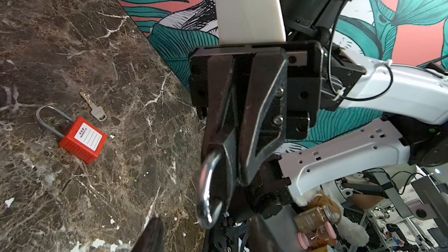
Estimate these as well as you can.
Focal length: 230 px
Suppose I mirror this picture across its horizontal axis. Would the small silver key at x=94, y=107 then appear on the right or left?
Left
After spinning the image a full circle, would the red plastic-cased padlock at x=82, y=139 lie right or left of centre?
Left
